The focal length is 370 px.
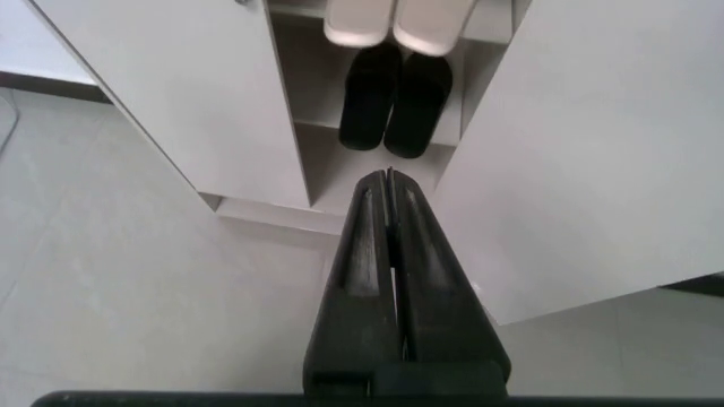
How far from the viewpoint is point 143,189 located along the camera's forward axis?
940 mm

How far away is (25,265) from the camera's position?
86.7 centimetres

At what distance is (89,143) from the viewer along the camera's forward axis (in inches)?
38.72

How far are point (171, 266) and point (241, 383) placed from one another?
31.1 cm

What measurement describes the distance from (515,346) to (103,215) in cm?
105.9

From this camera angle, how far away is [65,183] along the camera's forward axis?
95.4cm

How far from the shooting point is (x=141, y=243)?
2.895ft

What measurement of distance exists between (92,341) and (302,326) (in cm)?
45.8

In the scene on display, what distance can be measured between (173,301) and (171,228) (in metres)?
0.178

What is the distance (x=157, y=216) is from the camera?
2.983 feet

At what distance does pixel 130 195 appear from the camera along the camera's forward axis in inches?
36.79

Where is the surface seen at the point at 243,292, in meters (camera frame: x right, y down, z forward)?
(-0.261, 0.202, 0.828)

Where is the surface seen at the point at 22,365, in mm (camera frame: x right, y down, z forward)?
(-734, 356, 801)

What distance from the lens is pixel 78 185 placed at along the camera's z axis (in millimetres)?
950

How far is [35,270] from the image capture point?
85.9 centimetres

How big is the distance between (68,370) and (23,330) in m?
0.140

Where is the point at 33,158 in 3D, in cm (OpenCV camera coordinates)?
(-87.3, -11.6, 98.3)

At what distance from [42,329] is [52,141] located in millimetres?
485
